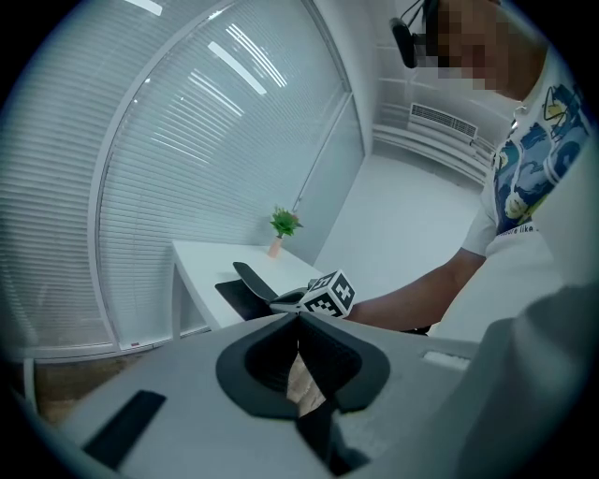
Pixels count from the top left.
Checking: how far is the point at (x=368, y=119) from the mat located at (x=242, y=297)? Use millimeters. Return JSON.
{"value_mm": 2504}

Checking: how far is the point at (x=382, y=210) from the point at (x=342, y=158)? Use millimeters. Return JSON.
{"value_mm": 1064}

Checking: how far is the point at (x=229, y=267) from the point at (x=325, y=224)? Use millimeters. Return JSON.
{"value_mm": 1517}

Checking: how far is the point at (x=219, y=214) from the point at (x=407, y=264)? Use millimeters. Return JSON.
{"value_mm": 2395}

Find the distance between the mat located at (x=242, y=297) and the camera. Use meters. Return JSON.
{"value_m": 0.413}

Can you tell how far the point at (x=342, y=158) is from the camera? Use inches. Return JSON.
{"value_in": 58.3}

